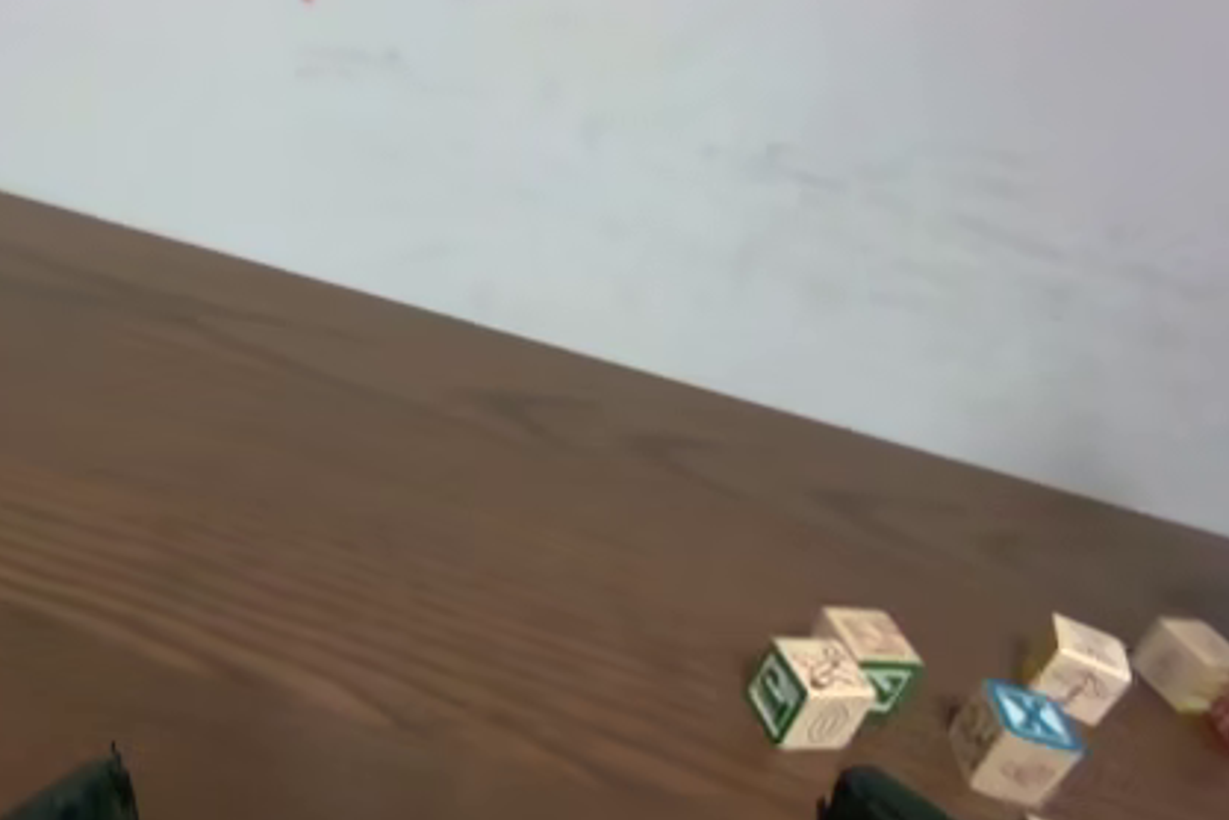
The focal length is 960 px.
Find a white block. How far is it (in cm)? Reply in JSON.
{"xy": [1080, 676], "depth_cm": 39.6}
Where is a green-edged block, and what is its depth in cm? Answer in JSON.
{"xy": [779, 694], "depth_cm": 35.1}
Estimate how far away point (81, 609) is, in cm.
33.0
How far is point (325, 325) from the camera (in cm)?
55.7
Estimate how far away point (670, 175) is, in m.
0.546
